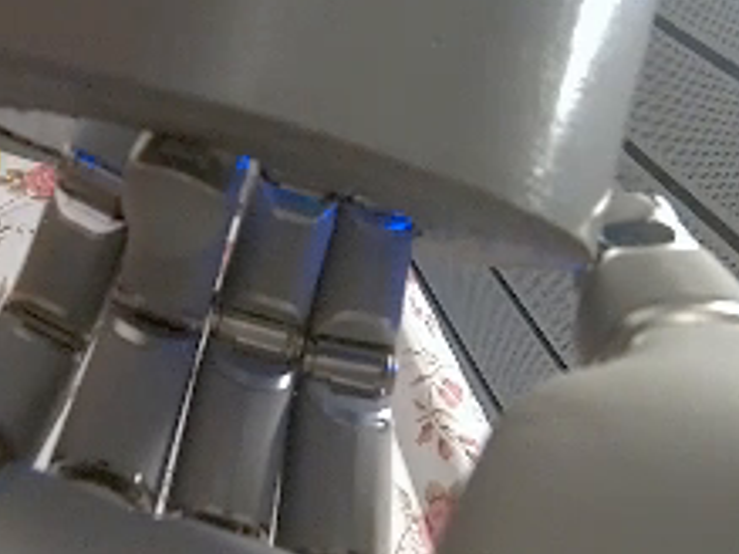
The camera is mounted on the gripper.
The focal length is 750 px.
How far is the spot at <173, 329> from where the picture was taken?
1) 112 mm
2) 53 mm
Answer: 1) 112 mm
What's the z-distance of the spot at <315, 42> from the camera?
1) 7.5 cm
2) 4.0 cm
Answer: 1) 7.5 cm
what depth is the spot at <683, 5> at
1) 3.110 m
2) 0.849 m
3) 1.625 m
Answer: 3) 1.625 m
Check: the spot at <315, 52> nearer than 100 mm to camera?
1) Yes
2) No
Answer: 1) Yes
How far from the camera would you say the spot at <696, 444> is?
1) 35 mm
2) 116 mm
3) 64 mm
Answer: 3) 64 mm
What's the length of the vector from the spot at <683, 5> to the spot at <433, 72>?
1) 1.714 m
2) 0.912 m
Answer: 1) 1.714 m
